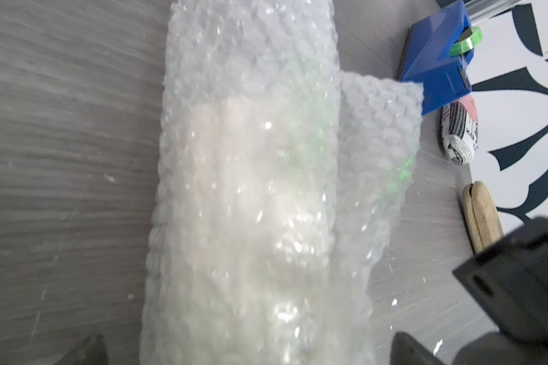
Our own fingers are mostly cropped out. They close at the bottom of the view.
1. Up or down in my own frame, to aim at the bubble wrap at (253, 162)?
Up.
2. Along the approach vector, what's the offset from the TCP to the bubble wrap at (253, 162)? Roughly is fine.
3 cm.
